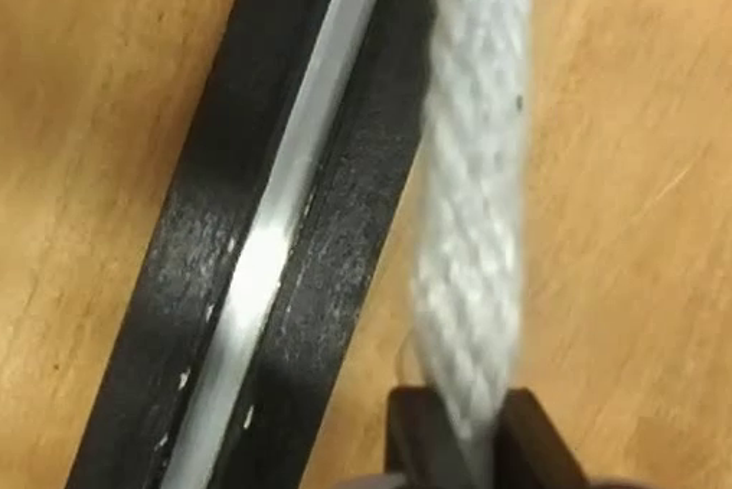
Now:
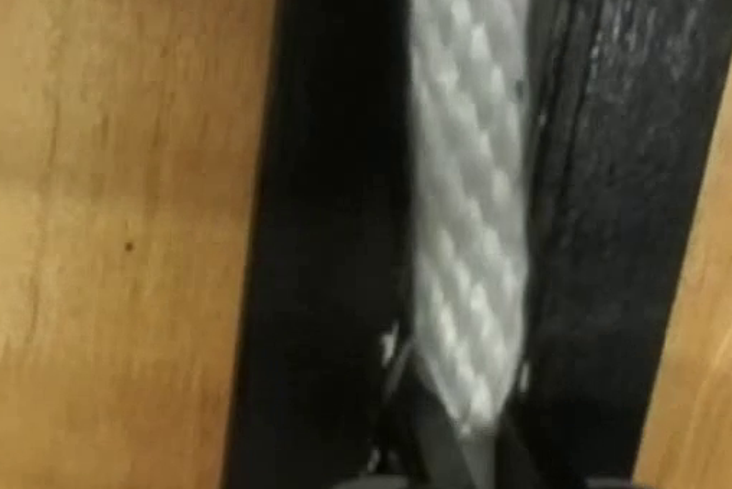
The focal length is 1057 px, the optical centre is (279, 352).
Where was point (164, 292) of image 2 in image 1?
[70, 397]
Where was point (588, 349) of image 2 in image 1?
[272, 448]
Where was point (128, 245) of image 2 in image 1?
[56, 366]
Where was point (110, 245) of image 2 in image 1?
[45, 364]
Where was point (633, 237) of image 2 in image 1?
[301, 395]
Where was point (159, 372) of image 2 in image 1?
[55, 444]
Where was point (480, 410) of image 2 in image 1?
moved
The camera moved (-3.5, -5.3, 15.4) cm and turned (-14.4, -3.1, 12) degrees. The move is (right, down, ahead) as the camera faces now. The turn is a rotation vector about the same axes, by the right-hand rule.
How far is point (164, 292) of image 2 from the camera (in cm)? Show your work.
In image 1: (70, 397)
Lens distortion: small
Corrected for the turn = (70, 397) rotated by (14.4, 3.1, -12) degrees = (112, 168)
Parallax in y = 168 - 292 = -124 px
Pixels from centre = 168 - 352 = -184 px
Depth = (focal length * move down - pixels from centre * move ahead) / parallax = (1057 * (-5.3) - (-184) * 15.4) / (-124) = (-5602.1 - (-2833.6)) / (-124) = -2768.5 / (-124) = 22.3 cm
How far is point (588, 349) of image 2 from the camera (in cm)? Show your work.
In image 1: (272, 448)
Lens distortion: small
Corrected for the turn = (272, 448) rotated by (14.4, 3.1, -12) degrees = (322, 176)
Parallax in x = 322 - 588 = -266 px
Pixels from centre = 322 - 279 = 43 px
Depth = (focal length * move right - pixels from centre * move ahead) / parallax = (1057 * (-3.5) - 43 * 15.4) / (-266) = (-3699.5 - 662.2) / (-266) = -4361.7 / (-266) = 16.4 cm
